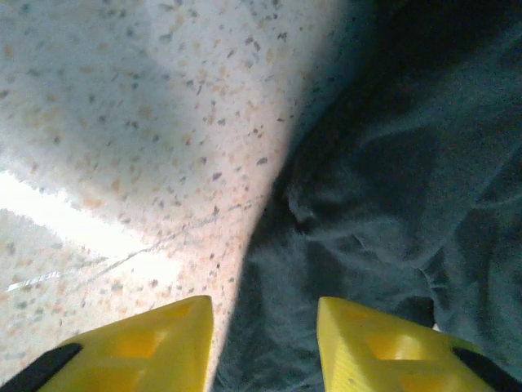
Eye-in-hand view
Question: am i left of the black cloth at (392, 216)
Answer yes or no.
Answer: Yes.

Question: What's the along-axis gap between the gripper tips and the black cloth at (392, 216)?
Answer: 3 cm.

